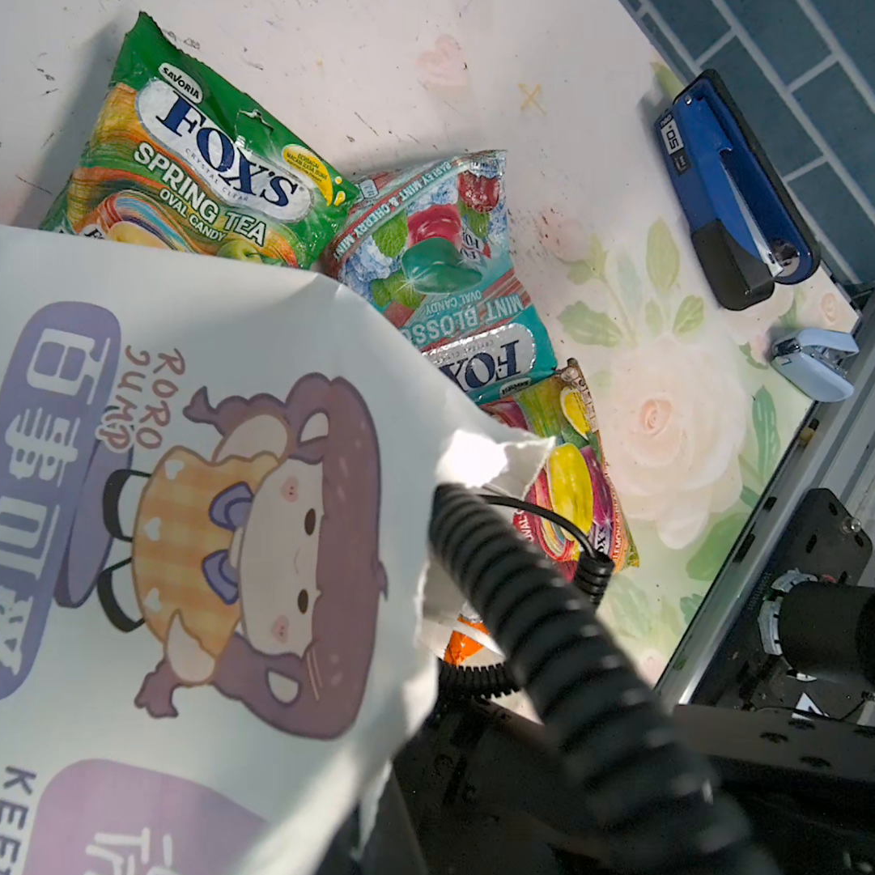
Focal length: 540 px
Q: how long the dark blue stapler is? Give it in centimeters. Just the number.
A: 14.3
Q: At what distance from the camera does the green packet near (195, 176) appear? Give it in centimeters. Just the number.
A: 26.9
